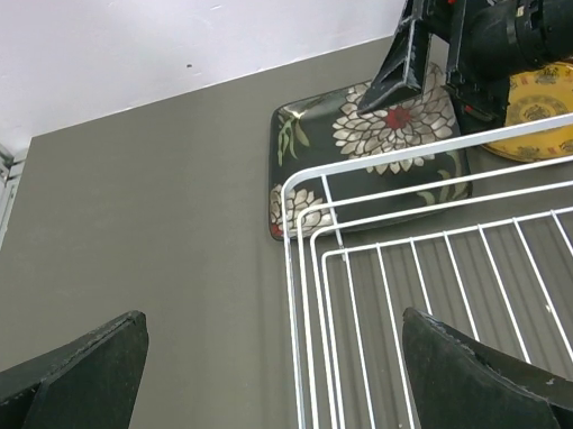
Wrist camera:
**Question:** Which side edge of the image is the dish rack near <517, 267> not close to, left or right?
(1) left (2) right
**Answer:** 1

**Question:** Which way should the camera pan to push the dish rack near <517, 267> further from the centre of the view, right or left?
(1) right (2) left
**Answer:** 2

